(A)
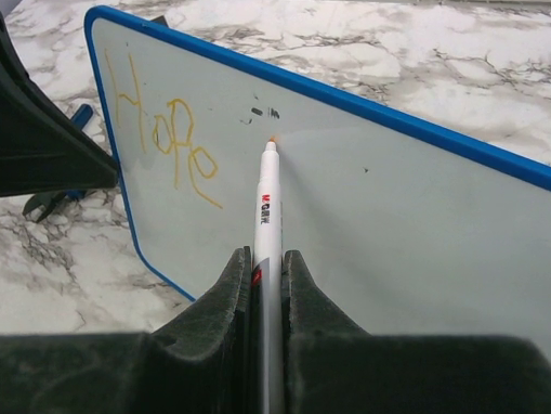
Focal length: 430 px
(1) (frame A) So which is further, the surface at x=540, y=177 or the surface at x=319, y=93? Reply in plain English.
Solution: That would be the surface at x=319, y=93.
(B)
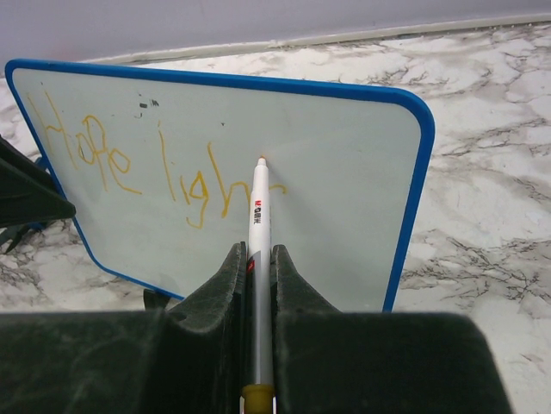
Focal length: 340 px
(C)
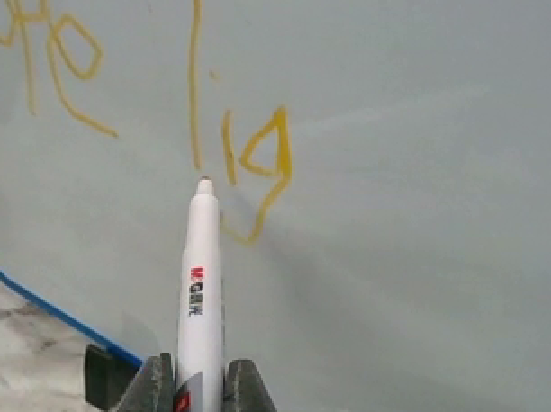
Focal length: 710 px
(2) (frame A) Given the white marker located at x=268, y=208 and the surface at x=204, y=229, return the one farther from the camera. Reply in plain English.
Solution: That would be the surface at x=204, y=229.
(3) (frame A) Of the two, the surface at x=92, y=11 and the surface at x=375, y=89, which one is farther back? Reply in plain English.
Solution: The surface at x=375, y=89 lies farther out.
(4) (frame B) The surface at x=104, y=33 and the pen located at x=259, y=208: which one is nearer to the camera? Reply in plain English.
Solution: That would be the pen located at x=259, y=208.
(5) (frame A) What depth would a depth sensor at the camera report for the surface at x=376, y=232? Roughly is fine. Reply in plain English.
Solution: 7 inches, roughly.
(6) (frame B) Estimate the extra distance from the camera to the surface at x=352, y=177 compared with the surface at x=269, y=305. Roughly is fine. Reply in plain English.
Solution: I'd say 3 inches.
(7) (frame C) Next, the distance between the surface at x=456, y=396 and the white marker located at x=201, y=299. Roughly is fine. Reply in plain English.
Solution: Just about 4 inches.
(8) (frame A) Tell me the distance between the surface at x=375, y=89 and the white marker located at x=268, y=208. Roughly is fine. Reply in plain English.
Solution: roughly 13 inches
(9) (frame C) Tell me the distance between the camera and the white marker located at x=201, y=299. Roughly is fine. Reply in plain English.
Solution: Close to 6 inches.
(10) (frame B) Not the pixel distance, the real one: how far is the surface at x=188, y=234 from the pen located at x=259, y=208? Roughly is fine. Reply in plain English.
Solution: Close to 5 inches.
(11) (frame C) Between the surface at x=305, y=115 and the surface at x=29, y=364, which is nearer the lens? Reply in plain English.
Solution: That's the surface at x=305, y=115.
